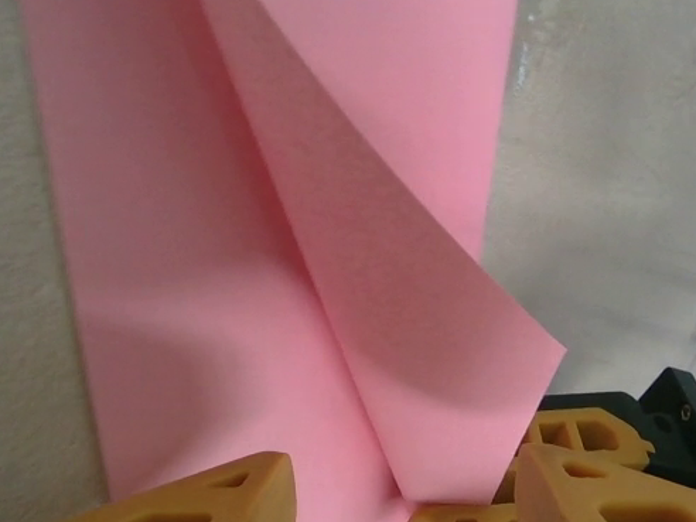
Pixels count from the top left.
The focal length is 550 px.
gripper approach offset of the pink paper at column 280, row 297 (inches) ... 0.9
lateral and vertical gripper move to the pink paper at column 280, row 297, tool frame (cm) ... 2.3 to the left and 2.1 up
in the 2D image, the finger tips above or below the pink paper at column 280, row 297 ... below
